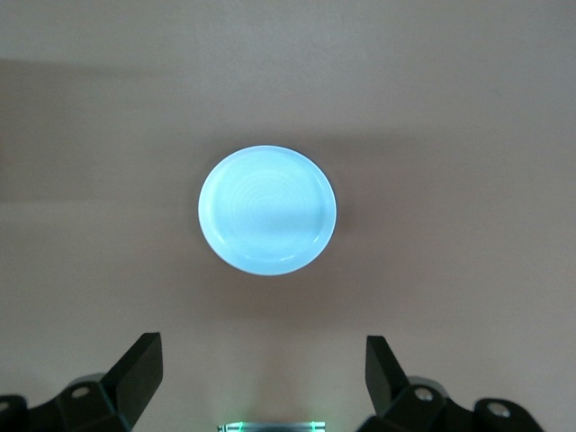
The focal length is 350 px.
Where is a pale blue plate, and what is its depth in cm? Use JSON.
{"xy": [266, 202], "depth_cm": 47.9}
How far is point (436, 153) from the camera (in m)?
0.457
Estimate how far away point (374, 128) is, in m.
0.445
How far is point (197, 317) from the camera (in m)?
0.544
